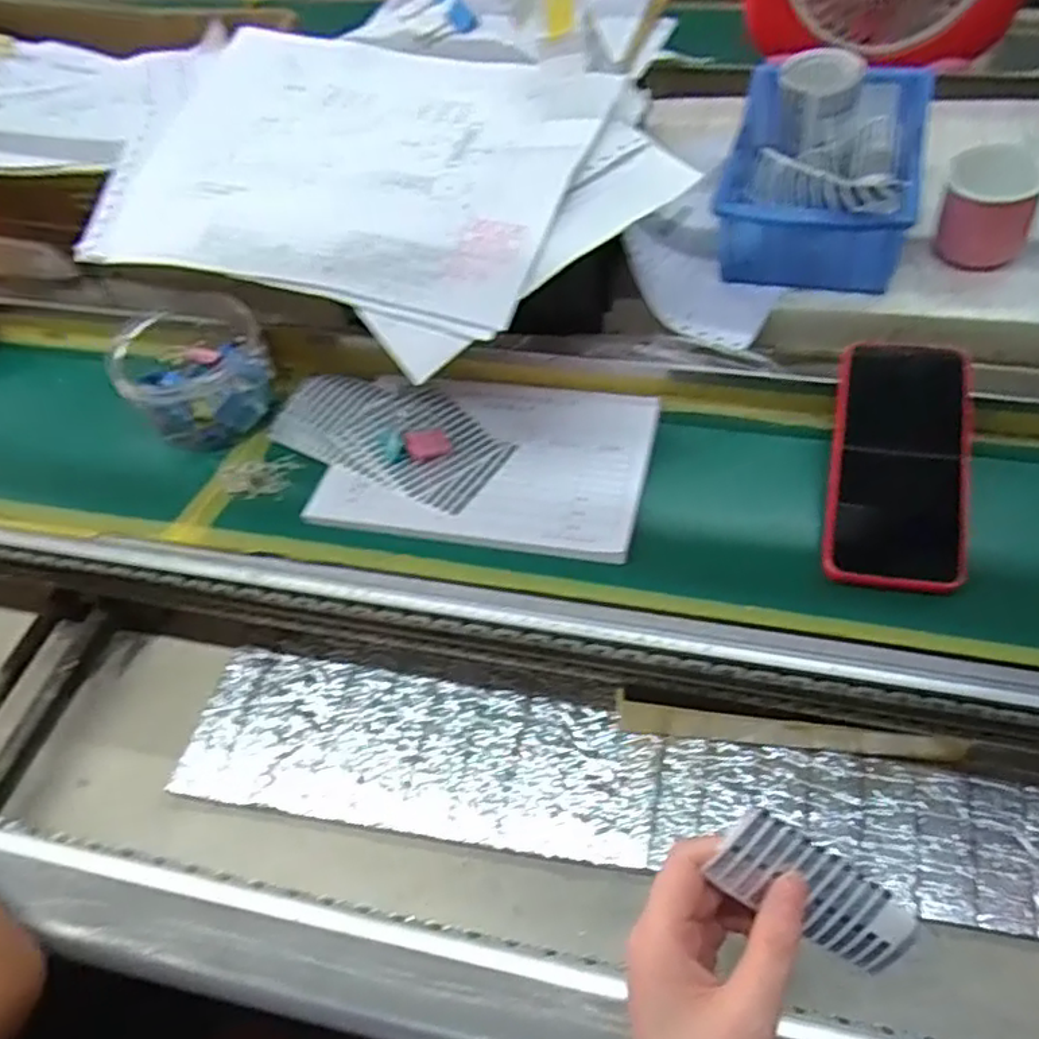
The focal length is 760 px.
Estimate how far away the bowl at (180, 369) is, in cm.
53.9
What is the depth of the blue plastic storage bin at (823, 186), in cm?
54.7
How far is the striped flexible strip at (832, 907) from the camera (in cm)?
30.0
